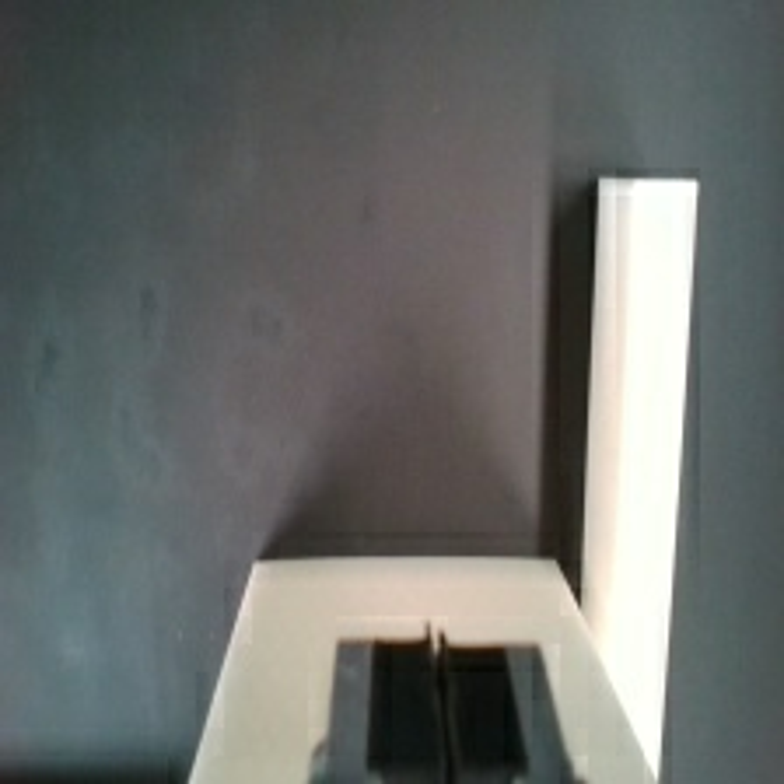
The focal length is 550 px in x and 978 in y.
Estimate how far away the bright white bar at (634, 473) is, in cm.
19.0
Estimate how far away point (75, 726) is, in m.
0.224
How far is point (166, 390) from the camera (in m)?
0.209
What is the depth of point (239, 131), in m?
0.200
